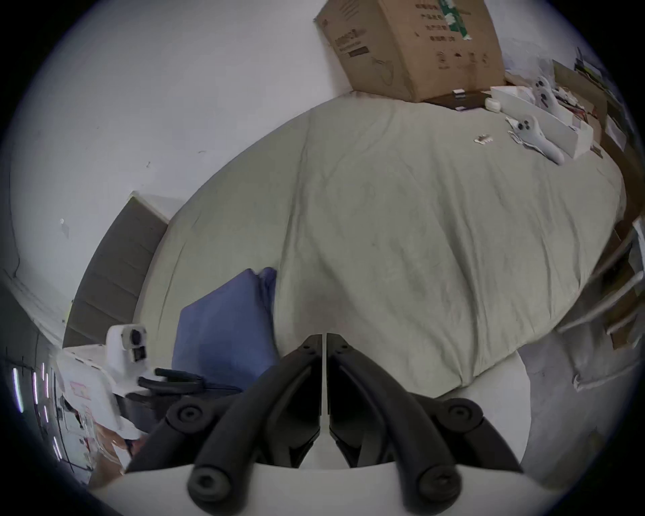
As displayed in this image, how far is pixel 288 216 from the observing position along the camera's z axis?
340 millimetres

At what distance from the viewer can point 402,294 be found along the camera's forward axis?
18.3 centimetres

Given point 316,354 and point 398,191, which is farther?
point 398,191

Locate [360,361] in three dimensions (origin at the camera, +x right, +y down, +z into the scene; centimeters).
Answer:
(1.7, 4.6, 7.6)

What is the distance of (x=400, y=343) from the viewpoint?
0.159m

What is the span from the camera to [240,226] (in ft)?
1.356

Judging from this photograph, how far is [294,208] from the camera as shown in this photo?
346 mm

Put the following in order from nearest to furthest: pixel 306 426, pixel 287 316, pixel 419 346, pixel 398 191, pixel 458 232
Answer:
pixel 306 426 → pixel 419 346 → pixel 458 232 → pixel 287 316 → pixel 398 191

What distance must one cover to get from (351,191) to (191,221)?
719 millimetres

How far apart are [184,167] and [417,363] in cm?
138.3

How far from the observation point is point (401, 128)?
13.69 inches

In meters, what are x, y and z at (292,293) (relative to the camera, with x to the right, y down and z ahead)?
(-0.039, 0.046, 0.245)

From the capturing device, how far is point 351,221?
0.266 meters

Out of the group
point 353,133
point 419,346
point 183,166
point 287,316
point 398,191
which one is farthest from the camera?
point 183,166

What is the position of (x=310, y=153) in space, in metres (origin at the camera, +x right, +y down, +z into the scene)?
(-0.030, -0.275, 0.453)

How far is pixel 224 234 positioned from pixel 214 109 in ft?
2.836

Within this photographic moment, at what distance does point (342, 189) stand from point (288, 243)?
131 millimetres

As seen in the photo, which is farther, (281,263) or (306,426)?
(281,263)

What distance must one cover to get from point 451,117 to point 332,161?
1.067ft

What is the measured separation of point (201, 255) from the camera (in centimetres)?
44.6

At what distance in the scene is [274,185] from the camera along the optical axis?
1.448 feet

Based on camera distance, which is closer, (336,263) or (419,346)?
(419,346)

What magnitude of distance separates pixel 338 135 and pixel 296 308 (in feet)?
1.508
